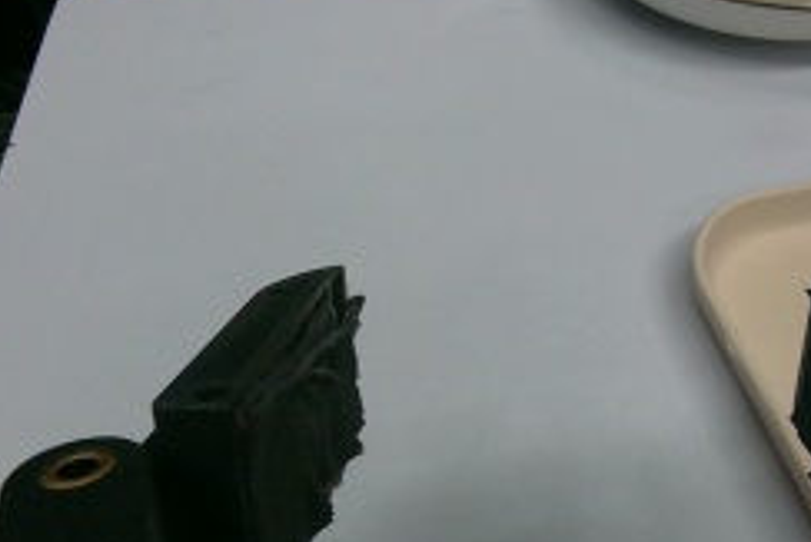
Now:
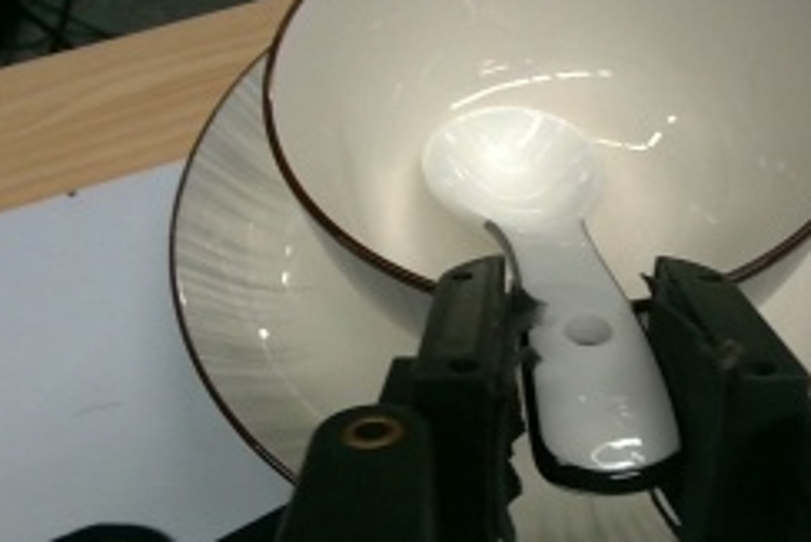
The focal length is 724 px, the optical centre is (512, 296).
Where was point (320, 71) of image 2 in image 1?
out of view
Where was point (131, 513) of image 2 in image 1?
[537, 43]
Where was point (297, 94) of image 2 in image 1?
out of view
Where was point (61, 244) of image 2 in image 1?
out of view
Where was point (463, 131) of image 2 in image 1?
out of view
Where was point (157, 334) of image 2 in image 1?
out of view
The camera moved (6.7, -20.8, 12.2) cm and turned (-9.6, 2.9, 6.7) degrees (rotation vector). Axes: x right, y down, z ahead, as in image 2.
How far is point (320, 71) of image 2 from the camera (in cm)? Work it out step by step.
In image 1: out of view, so can't triangulate
Depth: about 14.8 cm
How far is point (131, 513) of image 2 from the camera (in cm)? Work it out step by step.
In image 1: (537, 43)
Lens distortion: small
Corrected for the turn = (537, 43) rotated by (9.6, -2.9, -6.7) degrees = (461, -102)
Shift in y = -102 - 513 = -615 px
Pixels from centre = -102 - 296 = -398 px
Depth = (focal length * move down - pixels from centre * move ahead) / shift = (724 * (-20.8) - (-398) * 12.2) / (-615) = (-15059.2 - (-4855.6)) / (-615) = -10203.6 / (-615) = 16.6 cm
